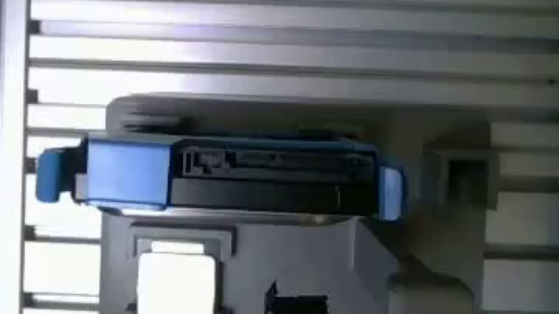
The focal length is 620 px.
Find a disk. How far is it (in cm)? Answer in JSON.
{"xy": [225, 177], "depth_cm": 19.6}
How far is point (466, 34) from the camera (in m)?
0.344
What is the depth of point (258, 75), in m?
0.347
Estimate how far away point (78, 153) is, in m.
0.199
